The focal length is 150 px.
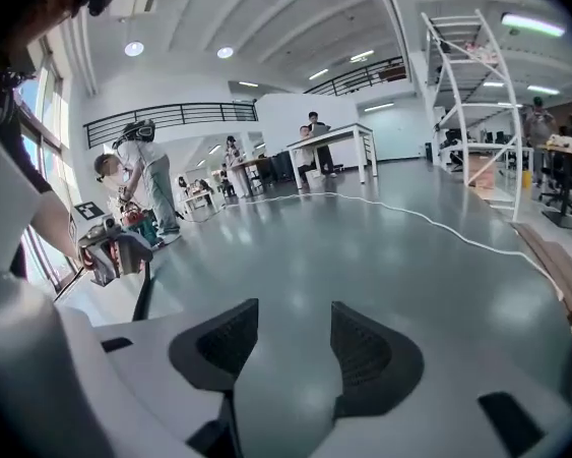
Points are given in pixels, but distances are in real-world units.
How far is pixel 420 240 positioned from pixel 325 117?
5.066 m

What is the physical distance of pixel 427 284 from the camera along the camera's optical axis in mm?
304

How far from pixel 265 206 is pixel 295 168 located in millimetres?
1045

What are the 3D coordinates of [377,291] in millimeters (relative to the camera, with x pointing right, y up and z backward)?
(242, -168, -352)

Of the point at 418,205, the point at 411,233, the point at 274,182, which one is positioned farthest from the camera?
the point at 274,182

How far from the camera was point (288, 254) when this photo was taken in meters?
0.664

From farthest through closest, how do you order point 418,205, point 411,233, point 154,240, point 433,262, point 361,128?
point 361,128
point 154,240
point 418,205
point 411,233
point 433,262

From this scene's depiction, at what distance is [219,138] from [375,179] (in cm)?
597.7

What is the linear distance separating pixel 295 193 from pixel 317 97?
160.78 inches

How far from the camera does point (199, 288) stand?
0.584m

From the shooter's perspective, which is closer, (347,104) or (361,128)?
(361,128)

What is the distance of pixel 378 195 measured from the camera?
44.19 inches

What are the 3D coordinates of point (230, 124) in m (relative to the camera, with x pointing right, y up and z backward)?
(-2.186, 3.985, -5.105)

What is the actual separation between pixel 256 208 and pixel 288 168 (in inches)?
144.37

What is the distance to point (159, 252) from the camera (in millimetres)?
1266

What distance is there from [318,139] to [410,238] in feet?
6.638

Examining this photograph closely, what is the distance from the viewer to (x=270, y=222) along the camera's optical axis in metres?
1.186

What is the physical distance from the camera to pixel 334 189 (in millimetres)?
1787

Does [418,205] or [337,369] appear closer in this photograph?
[337,369]

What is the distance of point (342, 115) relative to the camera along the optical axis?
3736 mm

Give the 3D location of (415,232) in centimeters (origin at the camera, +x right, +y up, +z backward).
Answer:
(54.4, -1.5, -52.6)

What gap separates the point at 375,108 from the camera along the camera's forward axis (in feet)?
14.979

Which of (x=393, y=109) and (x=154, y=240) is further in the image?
(x=393, y=109)
